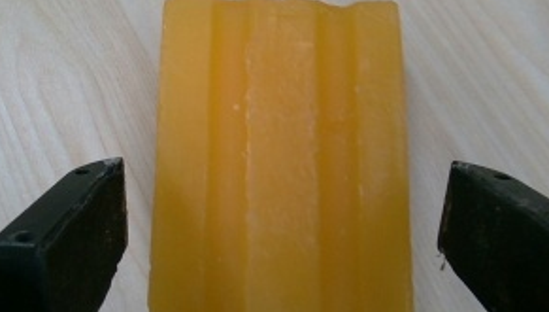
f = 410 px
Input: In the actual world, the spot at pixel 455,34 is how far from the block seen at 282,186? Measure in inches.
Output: 3.8 inches
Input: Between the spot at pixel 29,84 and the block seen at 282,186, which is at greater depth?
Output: the spot at pixel 29,84
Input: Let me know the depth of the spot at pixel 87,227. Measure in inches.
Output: 2.9 inches
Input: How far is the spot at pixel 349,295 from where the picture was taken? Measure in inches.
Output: 4.4 inches
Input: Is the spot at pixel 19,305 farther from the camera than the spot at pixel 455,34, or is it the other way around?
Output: the spot at pixel 455,34
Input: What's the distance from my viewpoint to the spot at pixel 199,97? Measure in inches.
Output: 4.5 inches
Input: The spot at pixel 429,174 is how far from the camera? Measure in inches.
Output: 6.0 inches
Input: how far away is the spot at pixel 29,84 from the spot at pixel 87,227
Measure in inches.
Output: 3.7 inches
